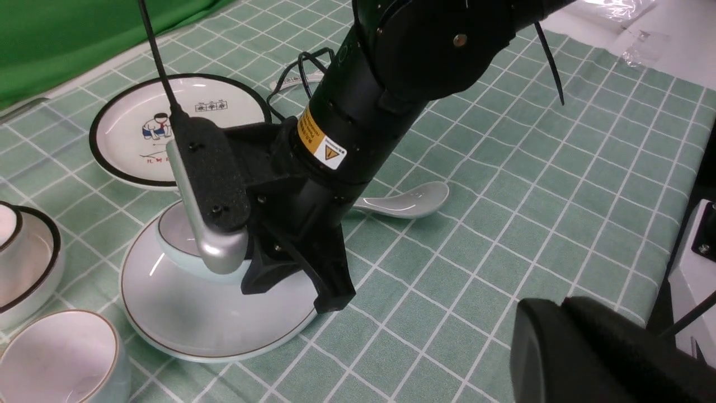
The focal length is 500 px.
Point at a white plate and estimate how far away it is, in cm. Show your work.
Position in the image: (207, 323)
Opposite edges: (122, 272), (296, 335)
Apparent size = sqrt((296 - 122)^2 + (335 - 272)^2) = 185 px
Physical size: about 15.8 cm
Distance = focal length * physical size / apparent size = 500 * 15.8 / 185 = 42.7 cm
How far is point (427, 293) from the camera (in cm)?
45.4
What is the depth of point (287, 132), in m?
0.318
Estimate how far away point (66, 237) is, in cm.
46.9
